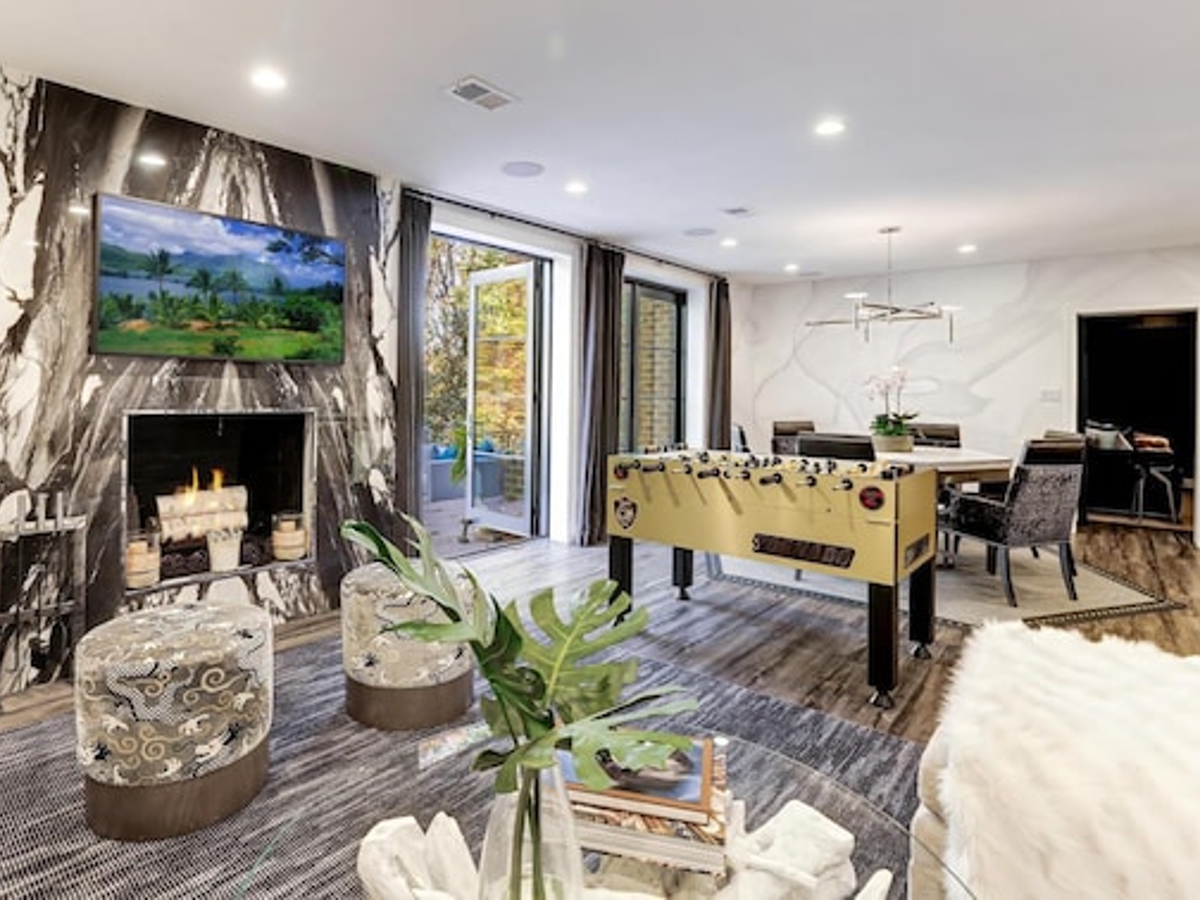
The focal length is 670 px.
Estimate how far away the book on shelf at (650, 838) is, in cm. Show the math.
Edges: (576, 833), (725, 844)
Actual span: about 25.6 cm
Span in pixels = sqrt((725 - 576)^2 + (844 - 833)^2) = 149 px
Distance from the camera = focal length * actual span / span in pixels = 670 * 25.6 / 149 = 115.1 cm
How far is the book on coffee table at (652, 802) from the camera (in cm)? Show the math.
Edges: (562, 778), (714, 778)
Actual span: about 27.3 cm
Span in pixels = 714 - 562 = 152 px
Distance from the camera = focal length * actual span / span in pixels = 670 * 27.3 / 152 = 120.3 cm
